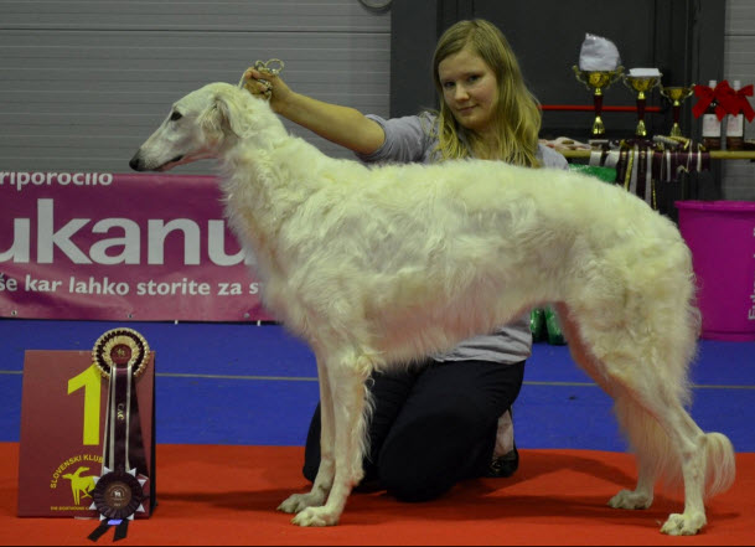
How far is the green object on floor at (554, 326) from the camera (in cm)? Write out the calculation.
Endpoints: (545, 308), (557, 345)
Actual size ≈ 26.2 cm
Size in the image = sqrt((557 - 545)^2 + (345 - 308)^2) = 39 px
Focal length ≈ 990 px
Distance from the camera = focal length * actual size / size in the image = 990 * 26.2 / 39 = 665.1 cm
